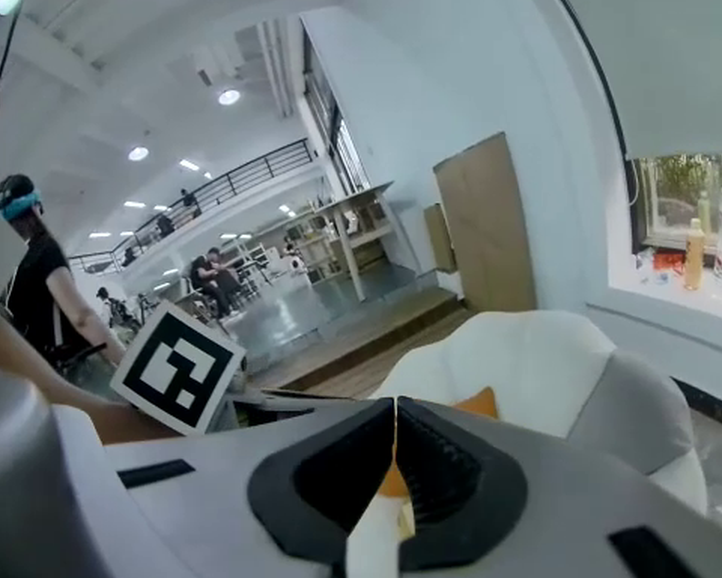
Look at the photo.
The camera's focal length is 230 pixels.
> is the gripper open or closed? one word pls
Closed
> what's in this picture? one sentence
A wrist-camera view of a large bright indoor space with a white cushioned seat in front, a square black-and-white marker on the left, people in the background and a railed upper level.
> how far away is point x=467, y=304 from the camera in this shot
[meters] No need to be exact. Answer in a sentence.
From where the picture was taken, point x=467, y=304 is about 1.5m away.
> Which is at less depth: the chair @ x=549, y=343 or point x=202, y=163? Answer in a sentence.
Between point x=202, y=163 and the chair @ x=549, y=343, the nearer to the camera turns out to be the chair @ x=549, y=343.
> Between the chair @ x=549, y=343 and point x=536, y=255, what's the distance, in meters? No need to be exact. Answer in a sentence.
From the chair @ x=549, y=343 to point x=536, y=255 it is 0.6m.
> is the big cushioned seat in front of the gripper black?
No, it's white.
